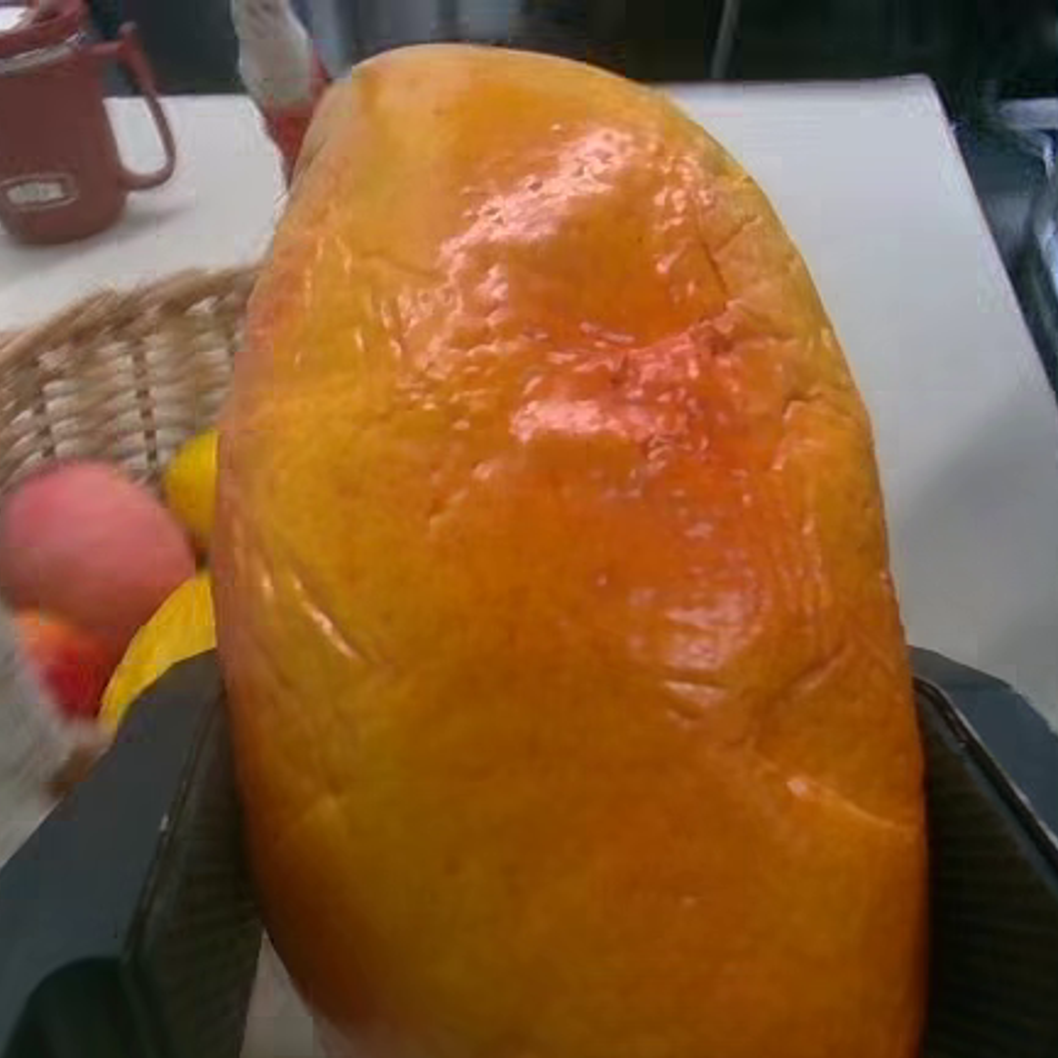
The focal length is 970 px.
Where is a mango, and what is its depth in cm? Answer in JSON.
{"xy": [577, 609], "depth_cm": 6.3}
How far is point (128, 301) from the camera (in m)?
0.283
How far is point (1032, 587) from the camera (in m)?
0.317
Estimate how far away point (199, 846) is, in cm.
6.5
